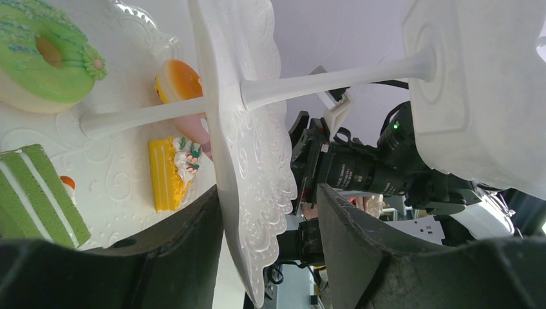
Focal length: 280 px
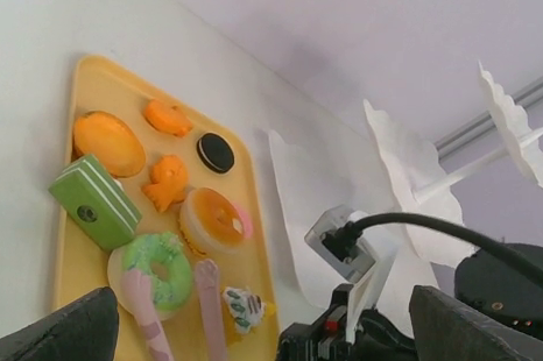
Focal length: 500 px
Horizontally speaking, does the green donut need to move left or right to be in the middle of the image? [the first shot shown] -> right
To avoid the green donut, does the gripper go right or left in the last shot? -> right
